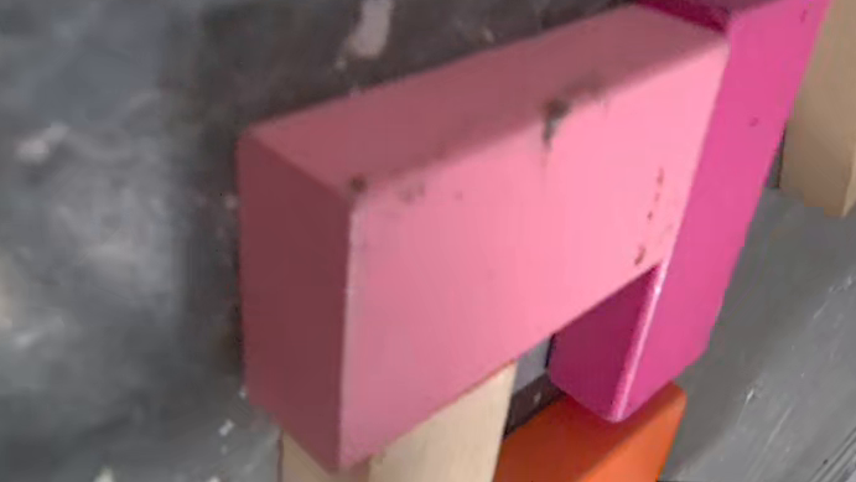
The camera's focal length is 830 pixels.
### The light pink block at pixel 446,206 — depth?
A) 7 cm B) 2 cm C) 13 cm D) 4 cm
A

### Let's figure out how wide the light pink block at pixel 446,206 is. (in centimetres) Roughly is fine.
3 cm.

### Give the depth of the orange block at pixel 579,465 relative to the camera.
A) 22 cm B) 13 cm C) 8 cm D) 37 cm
B

